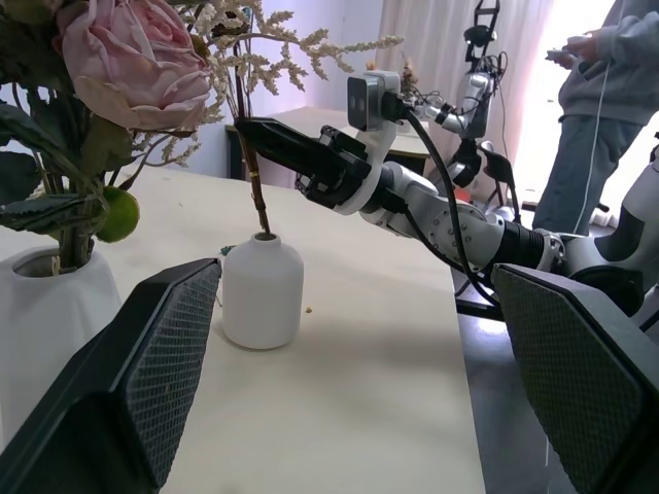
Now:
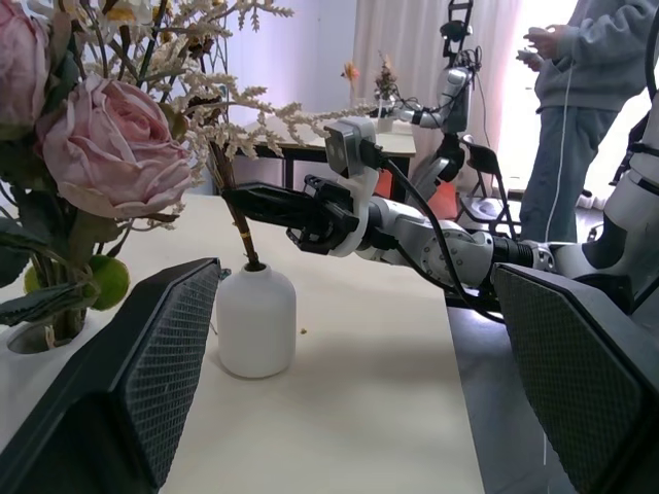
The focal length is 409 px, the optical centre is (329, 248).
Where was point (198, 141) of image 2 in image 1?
[219, 71]
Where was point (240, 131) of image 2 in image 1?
[262, 61]
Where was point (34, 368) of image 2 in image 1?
[37, 293]
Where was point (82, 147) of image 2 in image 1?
[102, 39]
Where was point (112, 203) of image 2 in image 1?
[129, 104]
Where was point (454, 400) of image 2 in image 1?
[460, 385]
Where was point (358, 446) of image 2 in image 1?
[359, 420]
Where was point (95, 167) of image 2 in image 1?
[114, 60]
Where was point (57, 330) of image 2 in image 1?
[63, 259]
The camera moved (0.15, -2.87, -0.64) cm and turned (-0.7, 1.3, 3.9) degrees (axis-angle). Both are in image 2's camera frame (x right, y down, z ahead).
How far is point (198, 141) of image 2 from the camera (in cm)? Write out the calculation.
Same point in image 1: (219, 71)
Lens distortion: small
With the camera's turn undone = (219, 71) rotated by (0.7, -1.3, -3.9) degrees = (196, 72)
Parallax in y = 72 - 141 = -69 px
Pixels from centre = 72 - 248 = -176 px
Depth = (focal length * move down - pixels from centre * move ahead) / parallax = (409 * (-2.87) - (-176) * (-0.64)) / (-69) = (-1173.83 - 112.64) / (-69) = -1286.47 / (-69) = 18.6 cm
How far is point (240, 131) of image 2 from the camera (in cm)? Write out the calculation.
Same point in image 1: (262, 61)
Lens distortion: small
With the camera's turn undone = (262, 61) rotated by (0.7, -1.3, -3.9) degrees = (239, 59)
Parallax in y = 59 - 131 = -72 px
Pixels from centre = 59 - 248 = -189 px
Depth = (focal length * move down - pixels from centre * move ahead) / parallax = (409 * (-2.87) - (-189) * (-0.64)) / (-72) = (-1173.83 - 120.96) / (-72) = -1294.79 / (-72) = 18.0 cm
